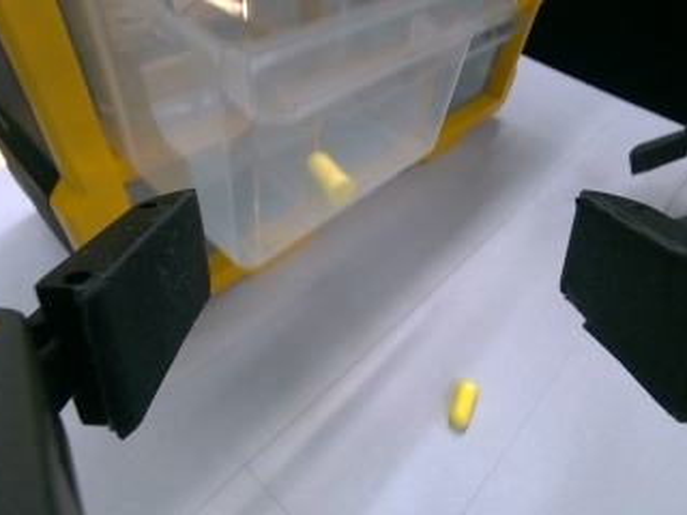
Is the point at x=125, y=28 more in the foreground than the point at x=408, y=247? (Y/N)
Y.
How far away does the point at x=539, y=104 sit from the point where this was shot? Use a full sentence.
The camera sees the point at x=539, y=104 at a depth of 50.5 cm.
Which is nearest the camera out of the point at x=157, y=74 and the point at x=625, y=402? Use a full sentence.
Comparing how far the point at x=157, y=74 and the point at x=625, y=402 are from the camera, the nearer is the point at x=157, y=74.
Tell me the distance from the camera to the point at x=651, y=22. Use a full sentence.
The z-distance from the camera to the point at x=651, y=22 is 86.8 cm.
